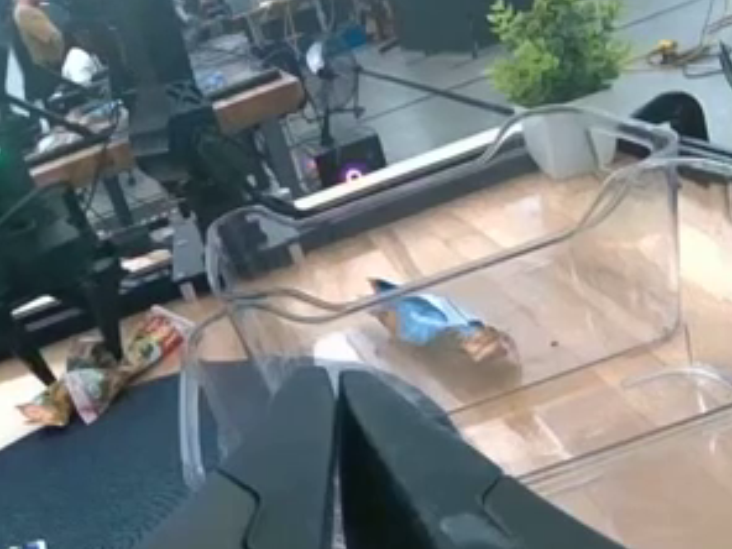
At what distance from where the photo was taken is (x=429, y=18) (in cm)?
488.4

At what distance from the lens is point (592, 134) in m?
0.72

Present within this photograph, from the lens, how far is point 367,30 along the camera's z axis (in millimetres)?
4826

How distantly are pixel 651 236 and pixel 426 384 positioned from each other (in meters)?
0.21

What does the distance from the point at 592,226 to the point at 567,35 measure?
0.607ft

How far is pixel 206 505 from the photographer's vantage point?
6.6cm

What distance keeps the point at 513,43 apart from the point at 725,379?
38.5 cm

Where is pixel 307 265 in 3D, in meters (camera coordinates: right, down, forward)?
(-0.055, -0.008, 0.737)

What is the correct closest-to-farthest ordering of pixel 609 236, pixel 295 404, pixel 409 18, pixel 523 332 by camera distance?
pixel 295 404 < pixel 523 332 < pixel 609 236 < pixel 409 18

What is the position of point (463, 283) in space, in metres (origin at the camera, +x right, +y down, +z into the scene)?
(0.069, 0.006, 0.596)

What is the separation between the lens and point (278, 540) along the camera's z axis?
0.06 m

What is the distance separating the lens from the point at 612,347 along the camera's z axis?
466mm

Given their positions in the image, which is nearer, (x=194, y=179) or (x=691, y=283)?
(x=691, y=283)

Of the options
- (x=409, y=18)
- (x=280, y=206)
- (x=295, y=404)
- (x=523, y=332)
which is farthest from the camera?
(x=409, y=18)

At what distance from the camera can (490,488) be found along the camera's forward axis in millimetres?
73

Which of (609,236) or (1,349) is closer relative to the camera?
(609,236)

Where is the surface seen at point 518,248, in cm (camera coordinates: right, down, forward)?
(11.3, -2.0, 62.9)

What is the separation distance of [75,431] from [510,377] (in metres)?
0.30

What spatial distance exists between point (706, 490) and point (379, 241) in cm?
42.8

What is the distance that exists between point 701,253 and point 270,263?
1.220 feet

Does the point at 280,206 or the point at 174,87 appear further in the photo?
the point at 280,206

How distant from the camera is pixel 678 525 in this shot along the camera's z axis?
1.083ft

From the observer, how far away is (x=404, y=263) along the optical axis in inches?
26.54
